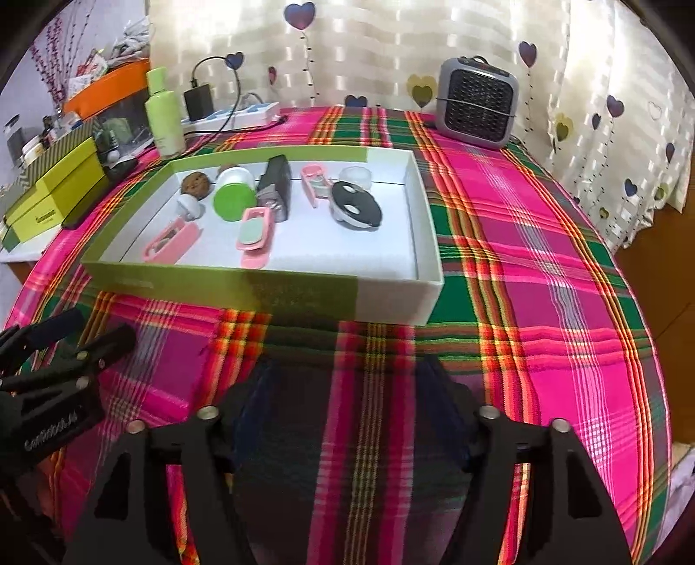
estimated depth of the surface at <457, 434>: 7 cm.
estimated depth of the surface at <293, 360>: 13 cm.
estimated depth of the surface at <494, 450>: 5 cm.
